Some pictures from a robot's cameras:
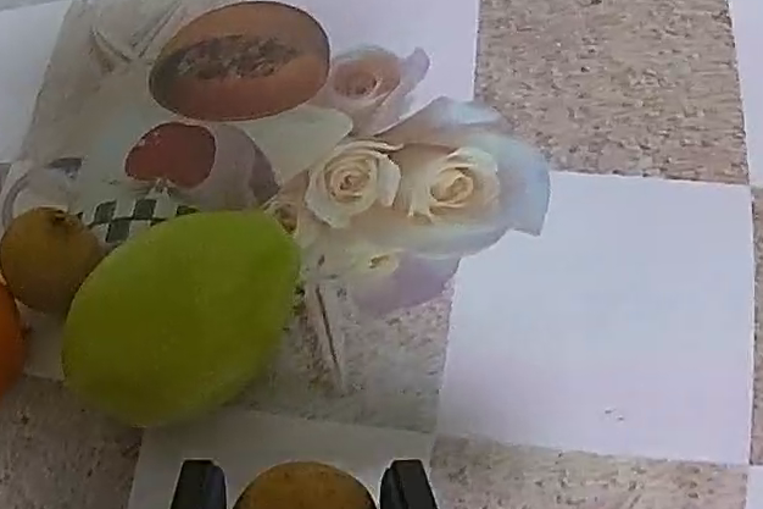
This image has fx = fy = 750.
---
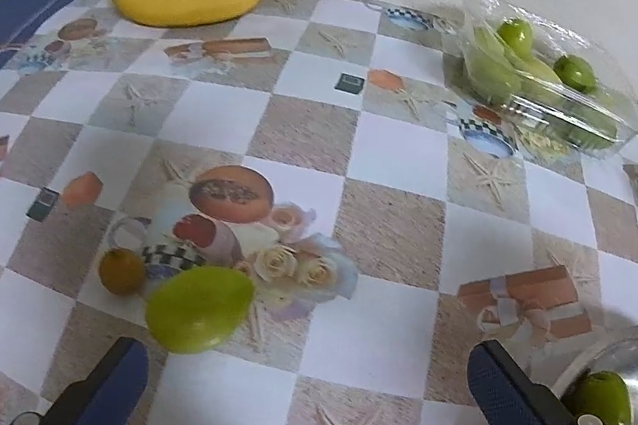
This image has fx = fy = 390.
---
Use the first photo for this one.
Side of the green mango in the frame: left.
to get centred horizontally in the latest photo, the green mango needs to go right.
